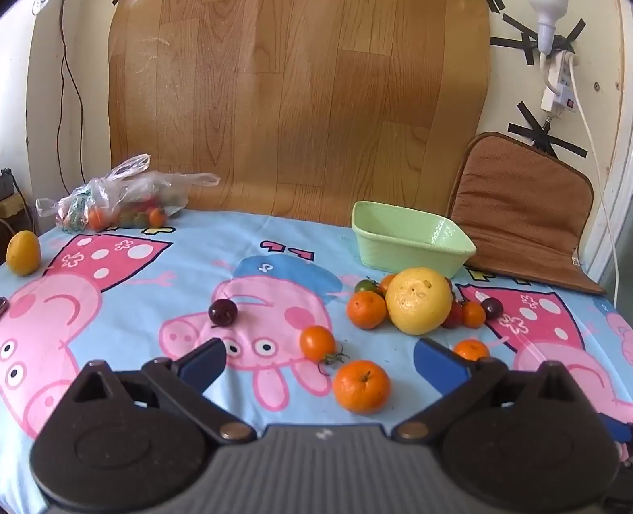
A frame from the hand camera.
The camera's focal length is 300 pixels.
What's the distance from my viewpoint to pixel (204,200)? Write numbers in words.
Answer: fifty-five centimetres
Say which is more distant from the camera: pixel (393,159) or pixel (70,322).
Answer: pixel (393,159)
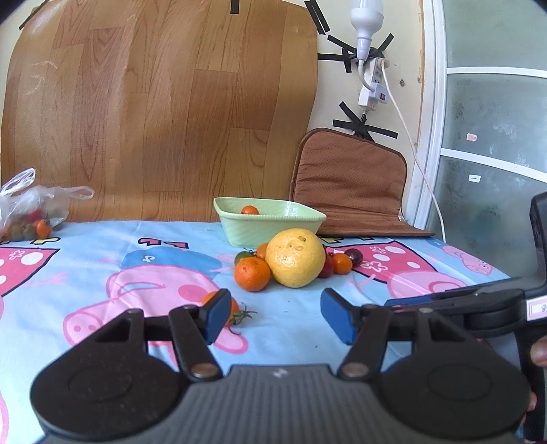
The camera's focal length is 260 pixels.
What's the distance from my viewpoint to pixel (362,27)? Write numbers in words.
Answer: forty centimetres
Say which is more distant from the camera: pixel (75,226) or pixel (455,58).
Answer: pixel (455,58)
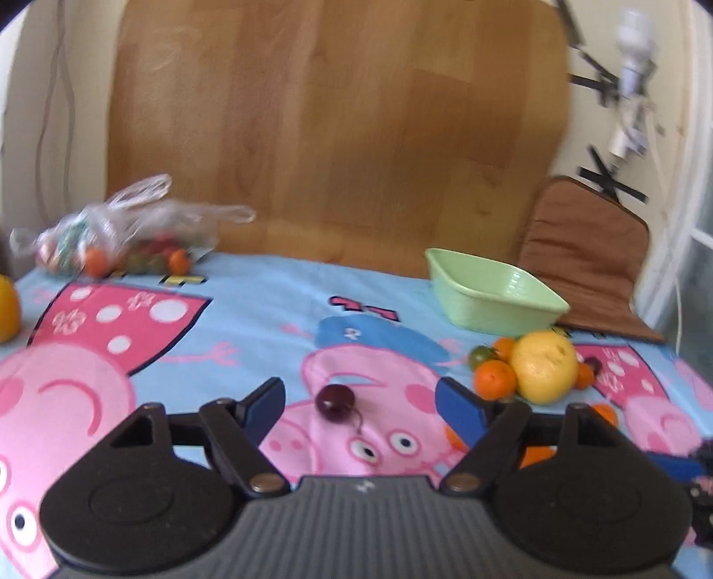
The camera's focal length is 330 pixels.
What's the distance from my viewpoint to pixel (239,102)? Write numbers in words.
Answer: forty centimetres
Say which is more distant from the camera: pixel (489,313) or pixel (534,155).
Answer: pixel (534,155)
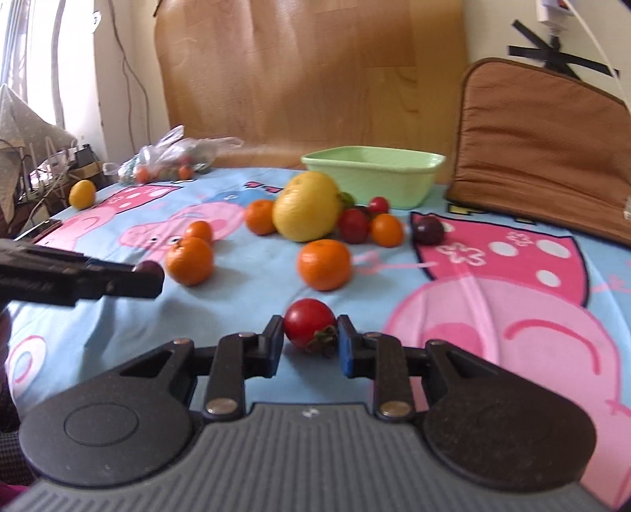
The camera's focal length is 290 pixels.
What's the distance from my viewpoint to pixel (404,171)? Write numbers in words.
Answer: thirty centimetres
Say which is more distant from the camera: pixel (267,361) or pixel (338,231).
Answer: pixel (338,231)
